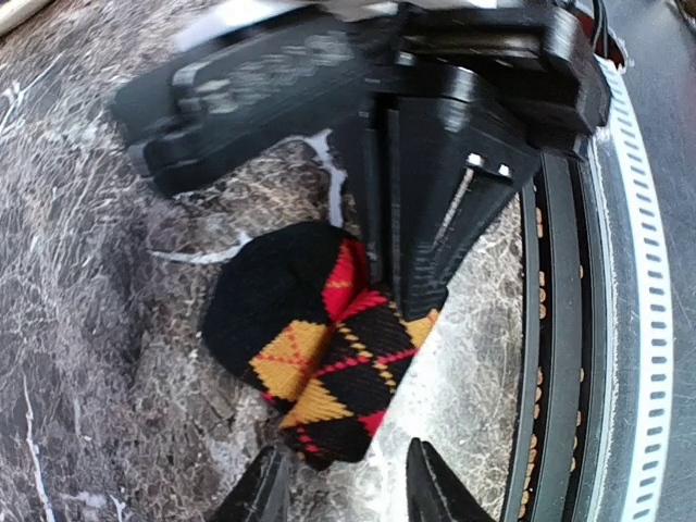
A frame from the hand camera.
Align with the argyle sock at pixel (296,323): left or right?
left
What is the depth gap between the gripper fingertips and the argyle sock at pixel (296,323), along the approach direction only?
Around 5.6 cm to go.
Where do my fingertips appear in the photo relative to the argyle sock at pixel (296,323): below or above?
In the photo, the fingertips are below the argyle sock at pixel (296,323).
